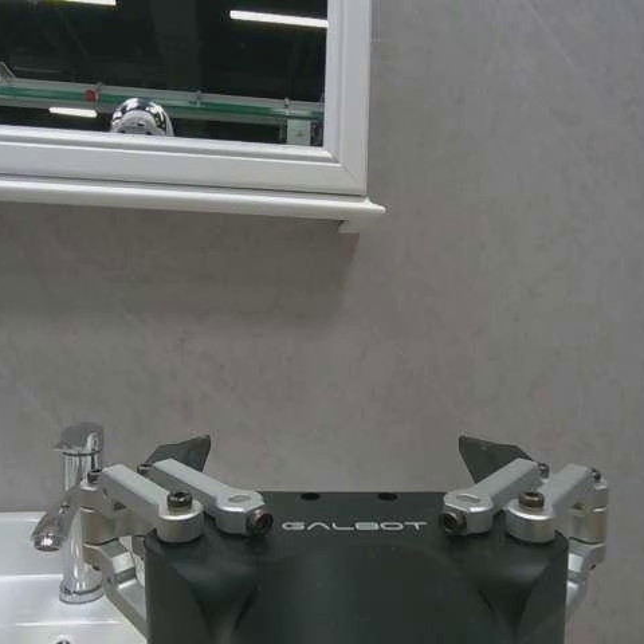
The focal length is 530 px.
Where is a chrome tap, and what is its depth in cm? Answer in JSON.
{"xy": [58, 529], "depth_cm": 47.9}
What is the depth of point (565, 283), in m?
0.729
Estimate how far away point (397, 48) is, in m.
0.694
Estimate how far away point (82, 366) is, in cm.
65.0
